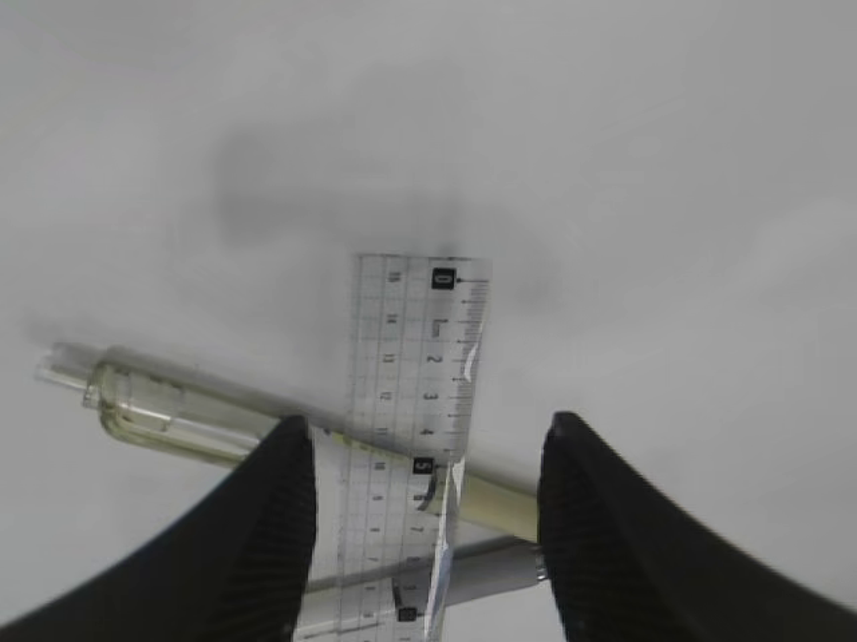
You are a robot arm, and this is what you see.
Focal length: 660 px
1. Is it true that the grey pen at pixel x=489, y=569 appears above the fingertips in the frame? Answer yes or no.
no
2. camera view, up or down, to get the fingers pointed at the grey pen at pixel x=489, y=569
down
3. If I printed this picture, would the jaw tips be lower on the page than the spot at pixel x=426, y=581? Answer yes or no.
no
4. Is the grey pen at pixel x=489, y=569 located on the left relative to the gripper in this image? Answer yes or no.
no
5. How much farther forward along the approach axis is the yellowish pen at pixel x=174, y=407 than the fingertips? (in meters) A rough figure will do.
0.03 m
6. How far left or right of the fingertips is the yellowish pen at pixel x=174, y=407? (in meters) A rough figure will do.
left: 0.06 m
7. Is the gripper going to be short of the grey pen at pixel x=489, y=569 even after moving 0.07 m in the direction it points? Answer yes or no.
no
